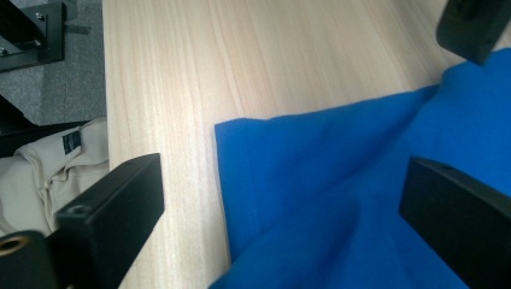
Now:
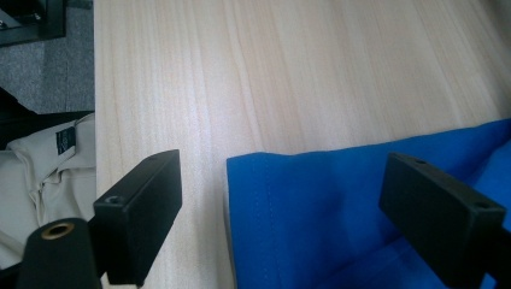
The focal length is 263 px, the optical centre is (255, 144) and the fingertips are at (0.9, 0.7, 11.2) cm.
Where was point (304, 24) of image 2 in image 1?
[274, 20]
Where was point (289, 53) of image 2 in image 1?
[263, 43]
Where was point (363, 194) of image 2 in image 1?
[325, 146]
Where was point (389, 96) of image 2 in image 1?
[345, 72]
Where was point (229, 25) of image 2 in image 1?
[214, 24]
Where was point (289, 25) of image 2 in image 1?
[263, 22]
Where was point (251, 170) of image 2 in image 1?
[235, 131]
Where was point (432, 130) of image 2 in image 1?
[379, 95]
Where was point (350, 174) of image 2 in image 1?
[314, 131]
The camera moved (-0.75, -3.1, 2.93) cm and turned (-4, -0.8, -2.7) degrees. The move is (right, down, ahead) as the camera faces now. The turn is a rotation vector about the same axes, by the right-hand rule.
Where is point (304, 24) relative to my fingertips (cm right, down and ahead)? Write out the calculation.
Match in image 1: (274, 20)
Lens distortion: small
Corrected for the turn = (274, 20) rotated by (4, 0.8, 2.7) degrees = (285, -2)
Disparity in y = -2 - 24 = -26 px
Pixels from centre = -2 - 144 = -146 px
Depth = (focal length × move down - pixels from centre × move ahead) / disparity = (263 × (-3.1) - (-146) × 2.93) / (-26) = (-815.3 - (-427.78)) / (-26) = -387.52 / (-26) = 14.9 cm
Right of the camera = (x - centre x) × depth / focal length = (304 - 255) × 14.9 / 263 = 2.8 cm
Down from the camera = (y - centre y) × depth / focal length = (24 - 144) × 14.9 / 263 = -6.8 cm
Offset = (right, down, depth) - fingertips = (2.8, -6.8, 14.9) - (0.9, 0.7, 11.2) = (1.9, -7.5, 3.7) cm
Between the fingers? no
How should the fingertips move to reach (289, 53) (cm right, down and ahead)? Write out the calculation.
Match in image 1: (263, 43)
Lens distortion: small
Corrected for the turn = (263, 43) rotated by (4, 0.8, 2.7) degrees = (272, 22)
Disparity in y = 22 - 53 = -31 px
Pixels from centre = 22 - 144 = -122 px
Depth = (focal length × move down - pixels from centre × move ahead) / disparity = (263 × (-3.1) - (-122) × 2.93) / (-31) = (-815.3 - (-357.46)) / (-31) = -457.84 / (-31) = 14.8 cm
Right of the camera = (x - centre x) × depth / focal length = (289 - 255) × 14.8 / 263 = 1.9 cm
Down from the camera = (y - centre y) × depth / focal length = (53 - 144) × 14.8 / 263 = -5.1 cm
Offset = (right, down, depth) - fingertips = (1.9, -5.1, 14.8) - (0.9, 0.7, 11.2) = (1.0, -5.8, 3.6) cm
Between the fingers? no
